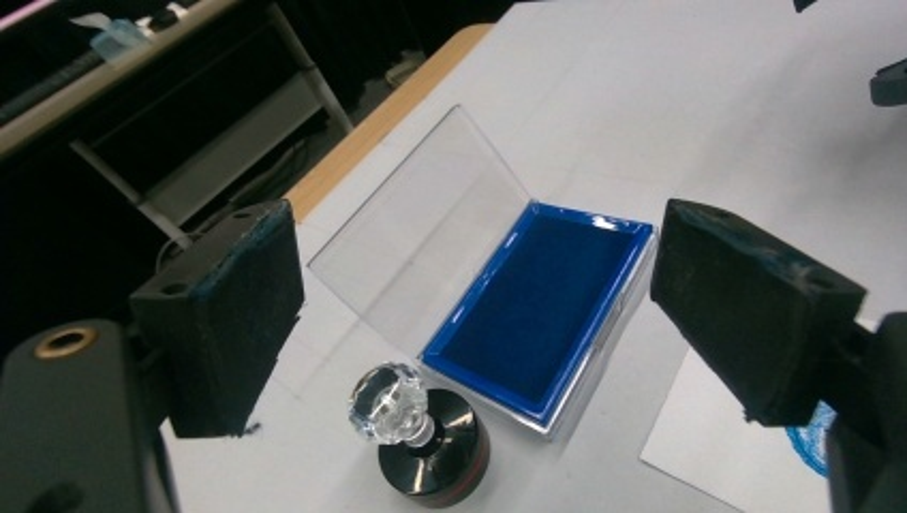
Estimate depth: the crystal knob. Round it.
19 cm
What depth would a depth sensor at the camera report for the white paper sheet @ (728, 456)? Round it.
19 cm
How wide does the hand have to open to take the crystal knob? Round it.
3 cm
